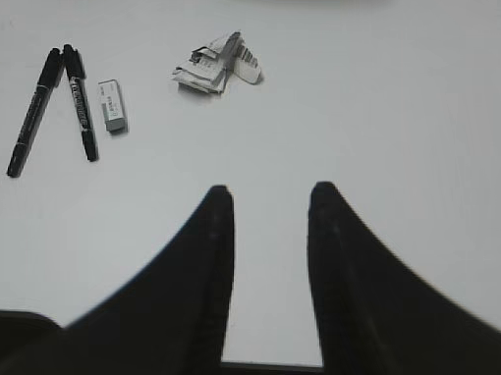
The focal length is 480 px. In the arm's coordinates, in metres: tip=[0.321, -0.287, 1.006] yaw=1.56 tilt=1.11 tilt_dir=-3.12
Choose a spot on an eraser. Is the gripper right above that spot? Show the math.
Eraser: pixel (111, 105)
Going straight down, the gripper lands: below the picture
Gap right in the picture ≈ -0.140 m
Gap up in the picture ≈ 0.209 m
Picture right, in the arm's axes = (cos(yaw), sin(yaw)) = (cos(1.56), sin(1.56)) = (0.011, 1.000)
Picture up, in the arm's axes = (-sin(yaw), cos(yaw)) = (-1.000, 0.011)
Move = gap right × picture right + gap up × picture up = -0.140 × (0.011, 1.000) + 0.209 × (-1.000, 0.011) = (-0.211, -0.138) m
Goal = tip + move = (0.321, -0.287) + (-0.211, -0.138) = (0.110, -0.425) m
Length of the move = √((-0.211)² + (-0.138)²) = 0.252 m
Lined up (within 0.02 m)? 0.252 ≥ 0.02, so no
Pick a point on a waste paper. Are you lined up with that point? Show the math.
Waste paper: pixel (214, 66)
Going straight down, the gripper lands: below the picture
Gap right in the picture ≈ -0.057 m
Gap up in the picture ≈ 0.250 m
Picture right, in the arm's axes = (cos(yaw), sin(yaw)) = (cos(1.56), sin(1.56)) = (0.011, 1.000)
Picture up, in the arm's axes = (-sin(yaw), cos(yaw)) = (-1.000, 0.011)
Move = gap right × picture right + gap up × picture up = -0.057 × (0.011, 1.000) + 0.250 × (-1.000, 0.011) = (-0.251, -0.054) m
Goal = tip + move = (0.321, -0.287) + (-0.251, -0.054) = (0.070, -0.341) m
Length of the move = √((-0.251)² + (-0.054)²) = 0.257 m
Lined up (within 0.02 m)? 0.257 ≥ 0.02, so no
